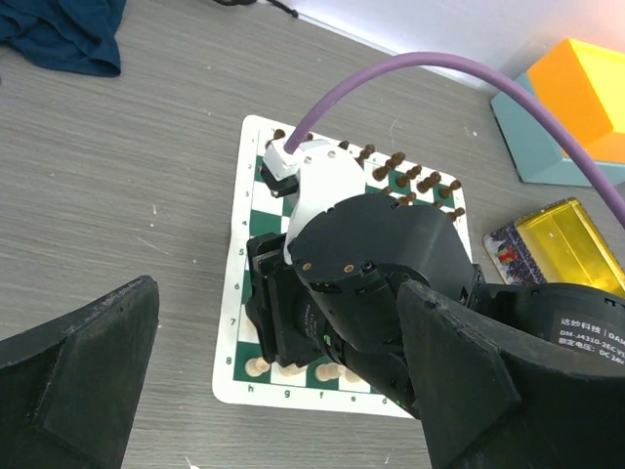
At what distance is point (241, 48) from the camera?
0.557m

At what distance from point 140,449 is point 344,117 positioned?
46.2cm

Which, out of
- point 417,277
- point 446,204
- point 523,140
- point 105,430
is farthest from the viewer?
point 523,140

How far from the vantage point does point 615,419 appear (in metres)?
0.055

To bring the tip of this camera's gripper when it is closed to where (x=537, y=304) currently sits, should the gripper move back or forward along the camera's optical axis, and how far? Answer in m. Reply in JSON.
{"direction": "forward", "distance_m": 0.050}

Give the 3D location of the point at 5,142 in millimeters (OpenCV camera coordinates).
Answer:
(-294, -88, 381)

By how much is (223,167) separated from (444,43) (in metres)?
0.451

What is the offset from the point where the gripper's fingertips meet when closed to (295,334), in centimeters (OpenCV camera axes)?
(0.0, 5.1, 14.6)

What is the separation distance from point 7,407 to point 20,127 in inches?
16.80

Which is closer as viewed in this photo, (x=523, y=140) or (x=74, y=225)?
(x=74, y=225)

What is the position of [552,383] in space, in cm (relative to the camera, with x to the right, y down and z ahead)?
(3.6, 2.3, 6.6)

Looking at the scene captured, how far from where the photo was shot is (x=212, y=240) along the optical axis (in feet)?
1.425

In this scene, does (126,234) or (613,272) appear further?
(613,272)

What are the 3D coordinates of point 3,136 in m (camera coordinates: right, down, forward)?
(-0.297, -0.094, 0.382)

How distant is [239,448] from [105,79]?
40.8 cm

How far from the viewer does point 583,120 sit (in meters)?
0.616

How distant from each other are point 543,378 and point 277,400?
0.364 m

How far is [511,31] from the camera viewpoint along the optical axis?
675 millimetres

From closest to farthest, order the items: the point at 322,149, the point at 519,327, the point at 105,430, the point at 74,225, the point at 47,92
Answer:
the point at 105,430
the point at 519,327
the point at 322,149
the point at 74,225
the point at 47,92

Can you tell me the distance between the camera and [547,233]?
2.161 ft

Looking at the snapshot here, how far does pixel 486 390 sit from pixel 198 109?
1.553 ft

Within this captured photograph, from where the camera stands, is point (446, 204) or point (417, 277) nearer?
point (417, 277)

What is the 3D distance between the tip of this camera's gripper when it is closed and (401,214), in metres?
0.065

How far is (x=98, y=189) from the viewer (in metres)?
0.403

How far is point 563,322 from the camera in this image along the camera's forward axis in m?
0.186

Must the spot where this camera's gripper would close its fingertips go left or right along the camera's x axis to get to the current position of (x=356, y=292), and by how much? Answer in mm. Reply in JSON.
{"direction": "right", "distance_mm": 31}

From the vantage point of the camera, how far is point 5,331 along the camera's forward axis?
1.066ft
